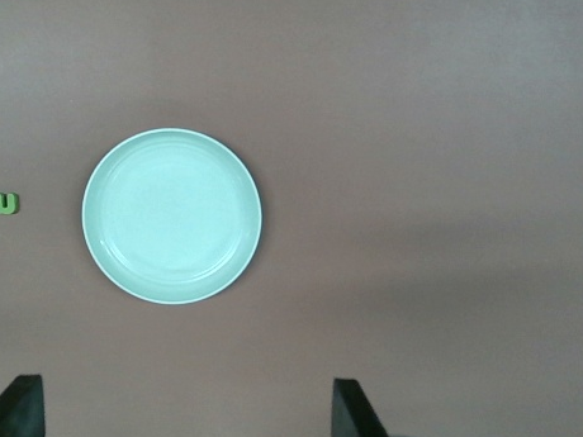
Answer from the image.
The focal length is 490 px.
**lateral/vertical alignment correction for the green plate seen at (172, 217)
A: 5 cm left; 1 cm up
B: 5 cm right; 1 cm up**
A

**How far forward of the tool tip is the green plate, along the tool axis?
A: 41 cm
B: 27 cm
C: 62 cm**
A

